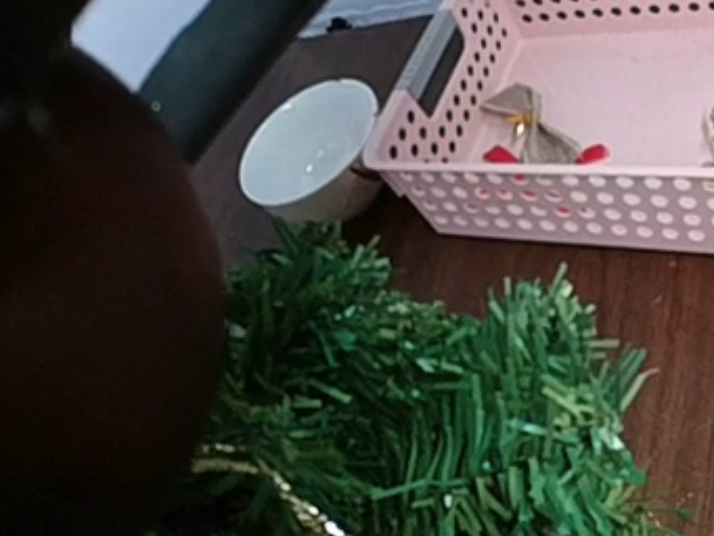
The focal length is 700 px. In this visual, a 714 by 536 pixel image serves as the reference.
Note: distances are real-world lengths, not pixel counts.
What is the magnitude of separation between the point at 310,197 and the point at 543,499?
0.35m

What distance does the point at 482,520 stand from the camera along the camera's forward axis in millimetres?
144

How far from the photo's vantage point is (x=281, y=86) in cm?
69.0

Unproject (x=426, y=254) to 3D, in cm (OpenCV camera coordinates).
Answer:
(4.6, -0.9, 46.6)

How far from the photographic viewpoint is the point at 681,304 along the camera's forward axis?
349 mm

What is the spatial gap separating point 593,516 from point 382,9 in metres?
0.69

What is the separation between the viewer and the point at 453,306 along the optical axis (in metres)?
0.43

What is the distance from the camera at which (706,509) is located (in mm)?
286

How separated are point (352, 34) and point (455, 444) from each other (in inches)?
23.41

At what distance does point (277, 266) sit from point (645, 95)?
36.0 cm

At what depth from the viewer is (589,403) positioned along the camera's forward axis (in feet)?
0.43

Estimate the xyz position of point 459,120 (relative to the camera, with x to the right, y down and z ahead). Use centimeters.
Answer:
(7.1, -10.3, 48.1)

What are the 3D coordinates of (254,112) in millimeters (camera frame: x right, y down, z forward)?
(-104, -155, 692)

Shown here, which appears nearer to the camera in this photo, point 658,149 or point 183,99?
point 183,99

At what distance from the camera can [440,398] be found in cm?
15.6

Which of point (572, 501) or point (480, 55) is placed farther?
point (480, 55)

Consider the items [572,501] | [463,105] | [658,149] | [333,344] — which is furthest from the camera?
[463,105]

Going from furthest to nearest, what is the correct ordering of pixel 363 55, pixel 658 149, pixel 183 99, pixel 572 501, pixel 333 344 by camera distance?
pixel 363 55 > pixel 658 149 > pixel 333 344 > pixel 572 501 > pixel 183 99

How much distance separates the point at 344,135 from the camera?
533mm

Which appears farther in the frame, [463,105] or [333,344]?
[463,105]

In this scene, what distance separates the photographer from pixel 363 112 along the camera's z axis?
50.9 cm

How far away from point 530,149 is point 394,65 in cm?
20.7

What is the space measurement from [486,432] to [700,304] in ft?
0.81
